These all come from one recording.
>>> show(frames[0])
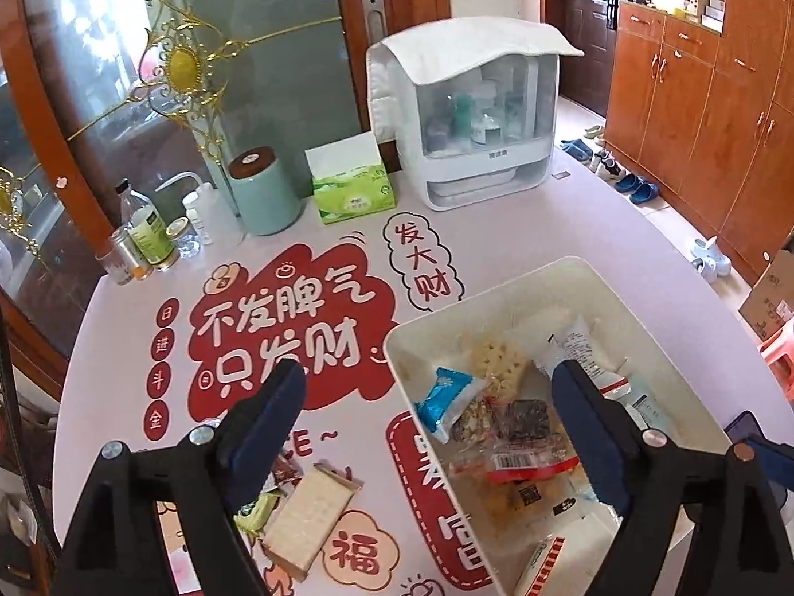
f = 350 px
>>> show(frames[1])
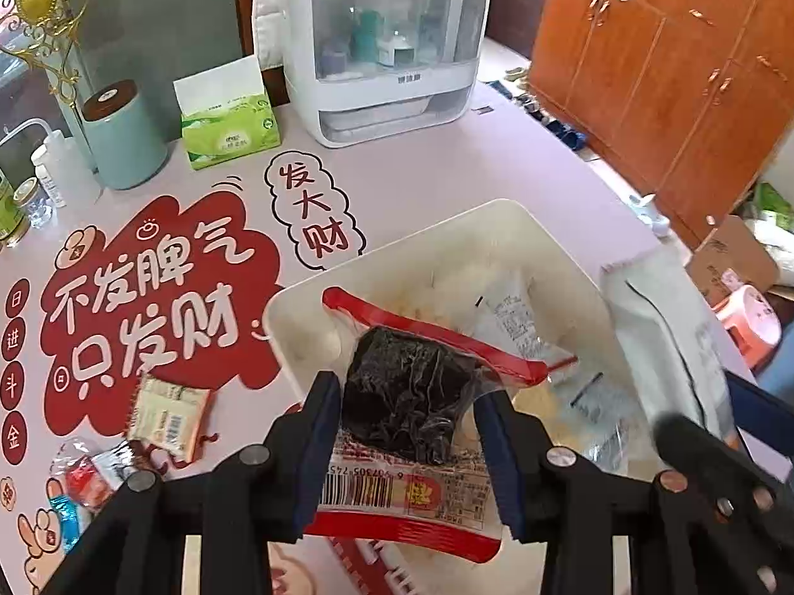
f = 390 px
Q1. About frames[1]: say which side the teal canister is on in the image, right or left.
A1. left

